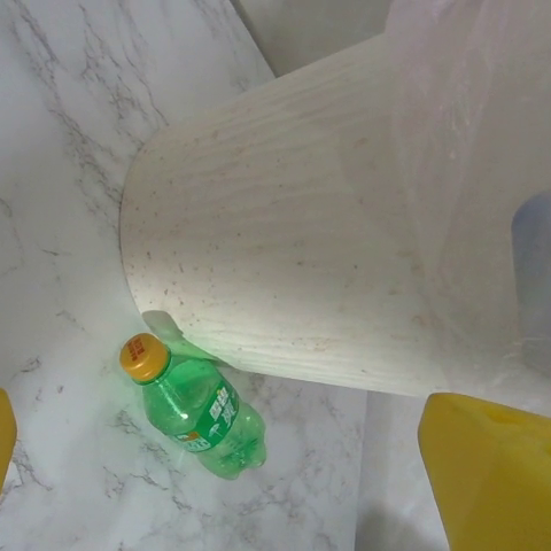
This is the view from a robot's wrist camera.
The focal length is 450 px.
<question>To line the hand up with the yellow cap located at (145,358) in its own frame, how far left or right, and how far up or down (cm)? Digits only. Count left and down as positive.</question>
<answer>+4.8, +12.1</answer>
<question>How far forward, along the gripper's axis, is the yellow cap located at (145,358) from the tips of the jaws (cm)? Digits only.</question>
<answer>15.9</answer>
